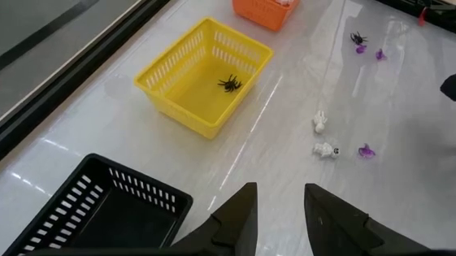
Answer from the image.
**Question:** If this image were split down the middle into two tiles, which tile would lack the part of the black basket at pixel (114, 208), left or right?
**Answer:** Right.

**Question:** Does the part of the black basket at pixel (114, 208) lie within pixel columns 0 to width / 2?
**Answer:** Yes.

